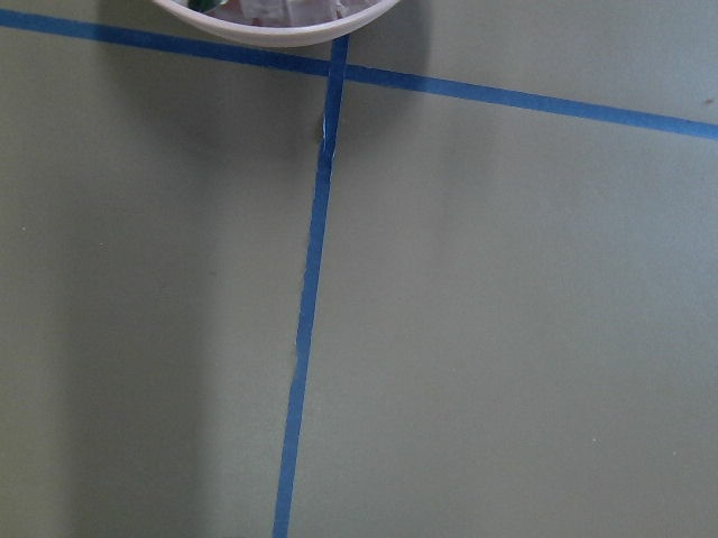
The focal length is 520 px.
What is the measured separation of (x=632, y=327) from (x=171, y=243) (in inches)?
12.62

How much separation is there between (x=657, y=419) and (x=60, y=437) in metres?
0.41

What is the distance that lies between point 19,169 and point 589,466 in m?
0.43

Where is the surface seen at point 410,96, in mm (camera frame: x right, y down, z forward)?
(32, -111, 337)

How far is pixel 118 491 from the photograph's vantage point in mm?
337

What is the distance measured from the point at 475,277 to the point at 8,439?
31.9 cm

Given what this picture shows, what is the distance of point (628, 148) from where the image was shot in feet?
1.17

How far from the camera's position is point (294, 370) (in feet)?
1.13

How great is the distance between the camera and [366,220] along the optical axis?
341 mm

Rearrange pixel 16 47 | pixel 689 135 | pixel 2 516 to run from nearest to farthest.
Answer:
pixel 16 47 → pixel 2 516 → pixel 689 135

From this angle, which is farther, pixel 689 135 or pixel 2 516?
pixel 689 135

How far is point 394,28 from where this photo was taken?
33.3cm

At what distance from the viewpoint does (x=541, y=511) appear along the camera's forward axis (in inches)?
14.59

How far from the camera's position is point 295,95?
12.96 inches

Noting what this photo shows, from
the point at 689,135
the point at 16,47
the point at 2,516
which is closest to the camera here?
the point at 16,47

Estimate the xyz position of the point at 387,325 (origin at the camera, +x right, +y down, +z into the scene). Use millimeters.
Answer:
(18, 39, 348)

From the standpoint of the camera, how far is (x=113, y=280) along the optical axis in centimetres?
32.6

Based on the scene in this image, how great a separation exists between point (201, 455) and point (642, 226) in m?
0.34

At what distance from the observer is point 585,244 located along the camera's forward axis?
35.9cm

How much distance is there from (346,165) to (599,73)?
184 mm

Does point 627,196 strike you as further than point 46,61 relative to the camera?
Yes

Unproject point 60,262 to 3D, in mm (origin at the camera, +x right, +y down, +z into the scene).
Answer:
(-187, -3, 322)

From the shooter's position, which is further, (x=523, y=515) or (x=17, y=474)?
(x=523, y=515)
